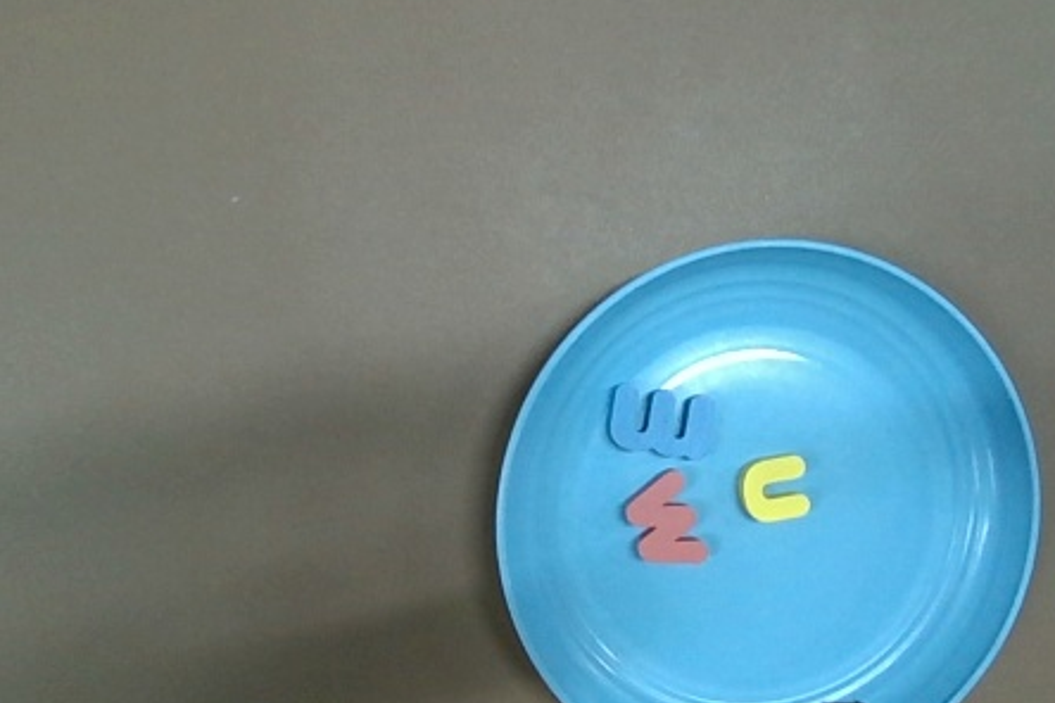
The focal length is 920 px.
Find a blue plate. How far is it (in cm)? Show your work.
Pixel: (766, 511)
Edges: (513, 612), (1023, 410)
Size in the image = √((1023 − 513)² + (612 − 410)²) = 549 px
Physical size ≈ 19.6 cm
Depth = focal length × physical size ÷ size in the image = 920 × 19.6 ÷ 549 = 32.8 cm
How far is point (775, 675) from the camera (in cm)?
34.6
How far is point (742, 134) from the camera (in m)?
0.339
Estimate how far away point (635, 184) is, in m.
0.336
